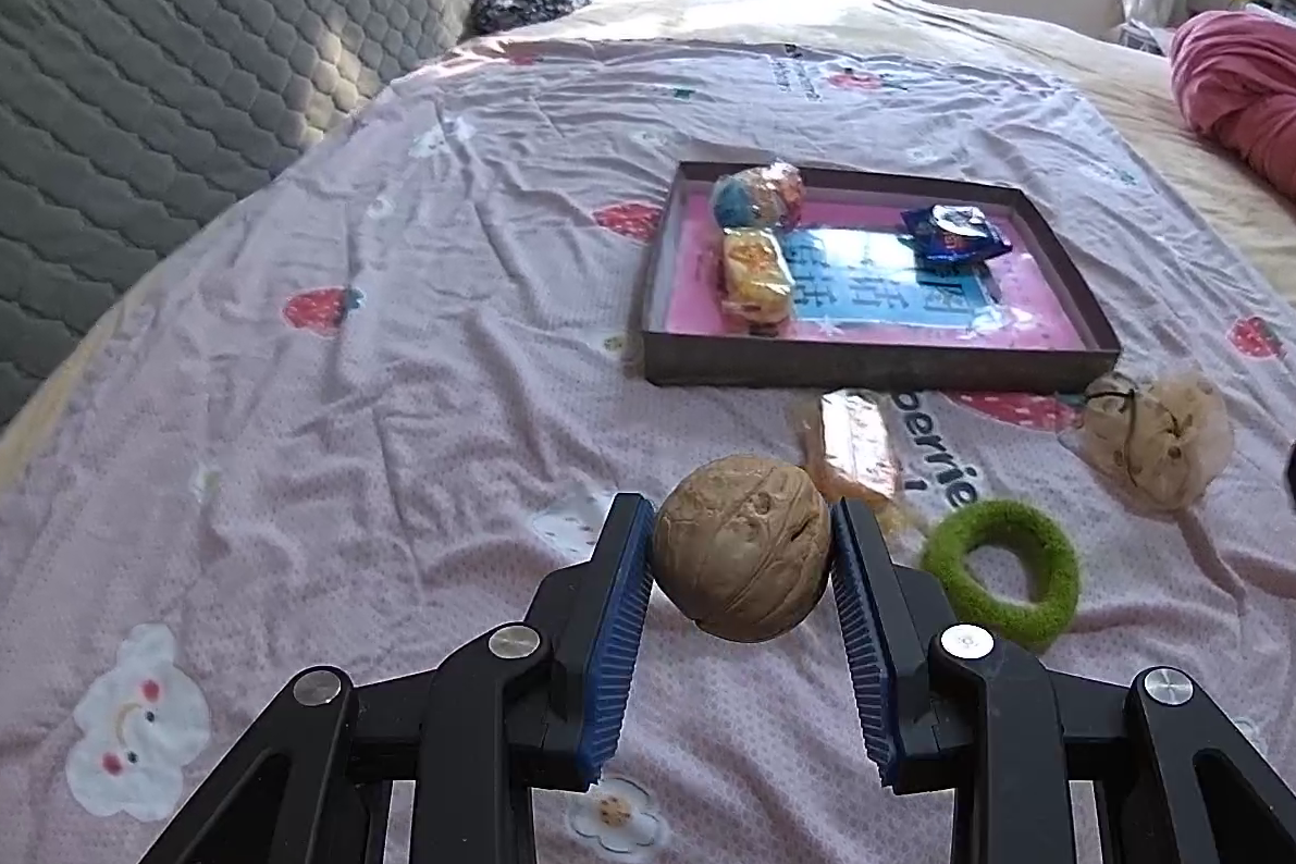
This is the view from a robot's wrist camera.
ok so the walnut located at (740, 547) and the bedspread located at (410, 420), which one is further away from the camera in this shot The bedspread
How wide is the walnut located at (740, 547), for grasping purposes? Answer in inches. Around 1.1in
